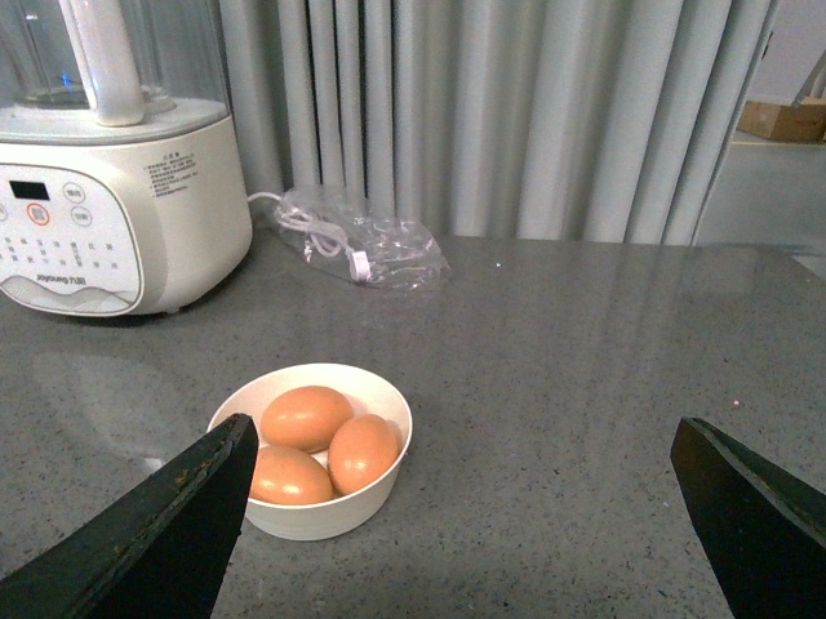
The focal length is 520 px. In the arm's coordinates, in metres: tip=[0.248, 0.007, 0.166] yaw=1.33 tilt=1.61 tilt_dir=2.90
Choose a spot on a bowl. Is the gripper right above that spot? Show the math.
Bowl: pixel (323, 515)
Going straight down, the gripper lands: below the picture
Offset right in the picture ≈ -0.057 m
Offset up in the picture ≈ 0.103 m
Picture right, in the arm's axes = (cos(yaw), sin(yaw)) = (cos(1.33), sin(1.33)) = (0.238, 0.971)
Picture up, in the arm's axes = (-sin(yaw), cos(yaw)) = (-0.971, 0.238)
Move = offset right × picture right + offset up × picture up = -0.057 × (0.238, 0.971) + 0.103 × (-0.971, 0.238) = (-0.114, -0.031) m
Goal = tip + move = (0.248, 0.007) + (-0.114, -0.031) = (0.134, -0.024) m
Length of the move = √((-0.114)² + (-0.031)²) = 0.118 m
Lined up (within 0.02 m)? 0.118 ≥ 0.02, so no
